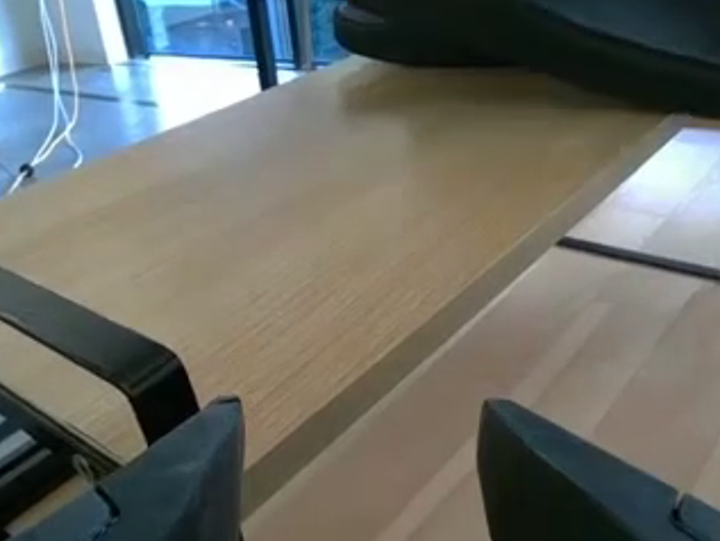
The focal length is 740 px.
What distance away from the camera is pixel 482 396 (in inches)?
14.87

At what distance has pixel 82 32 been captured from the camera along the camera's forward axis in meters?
4.05

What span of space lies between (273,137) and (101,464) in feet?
0.67

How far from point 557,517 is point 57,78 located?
4.58 metres

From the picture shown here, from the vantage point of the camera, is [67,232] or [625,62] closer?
[67,232]

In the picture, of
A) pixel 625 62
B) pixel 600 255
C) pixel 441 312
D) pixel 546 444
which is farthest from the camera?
pixel 600 255

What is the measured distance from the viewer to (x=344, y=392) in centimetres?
16.4

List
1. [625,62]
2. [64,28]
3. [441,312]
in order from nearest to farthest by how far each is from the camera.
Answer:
[441,312] → [625,62] → [64,28]

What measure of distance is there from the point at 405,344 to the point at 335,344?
1.7cm

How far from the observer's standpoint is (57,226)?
0.25m

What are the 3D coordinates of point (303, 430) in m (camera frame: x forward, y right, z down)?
(0.155, -0.012, 0.034)

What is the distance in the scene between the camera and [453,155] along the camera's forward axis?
282 mm

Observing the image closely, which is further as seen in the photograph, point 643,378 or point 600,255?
point 600,255

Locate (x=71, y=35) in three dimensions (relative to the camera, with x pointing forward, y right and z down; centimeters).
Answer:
(406.3, -162.4, -132.0)

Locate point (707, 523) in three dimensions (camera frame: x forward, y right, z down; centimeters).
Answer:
(7.0, 3.2, 2.4)

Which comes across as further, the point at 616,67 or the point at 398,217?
the point at 616,67

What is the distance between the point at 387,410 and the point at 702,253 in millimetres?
250

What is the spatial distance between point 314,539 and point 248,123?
0.612 feet

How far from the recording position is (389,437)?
0.36m

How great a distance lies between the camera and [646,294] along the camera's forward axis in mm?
454

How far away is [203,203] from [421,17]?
0.14 m

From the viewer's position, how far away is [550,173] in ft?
0.85

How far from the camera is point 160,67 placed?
13.877 feet
